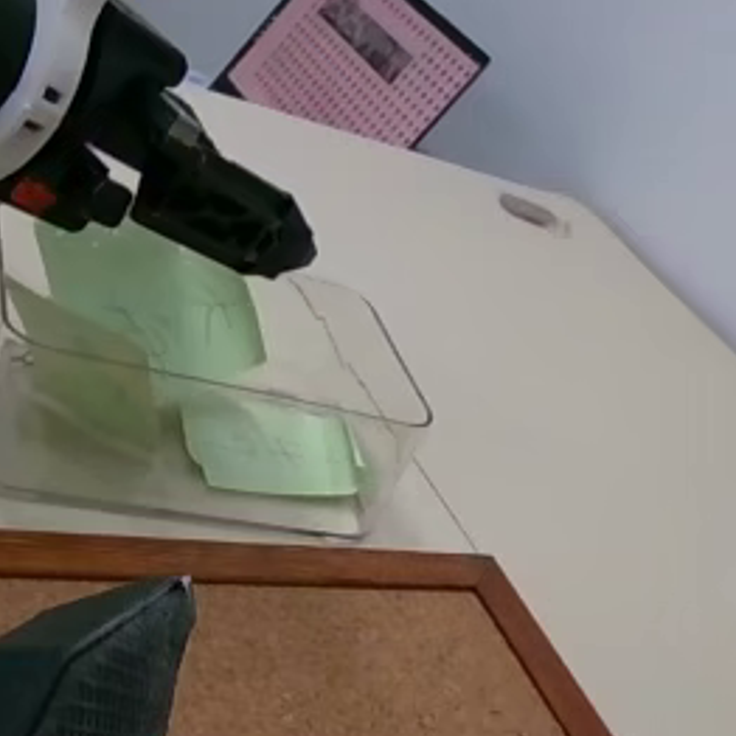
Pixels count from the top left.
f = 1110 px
(1) If the camera swivels sideways, in which direction, left or right, does the green note get centred before it is lost?
Solution: Left
(2) With the camera held level facing south, which way from centre lies the green note, west or east?
Solution: East
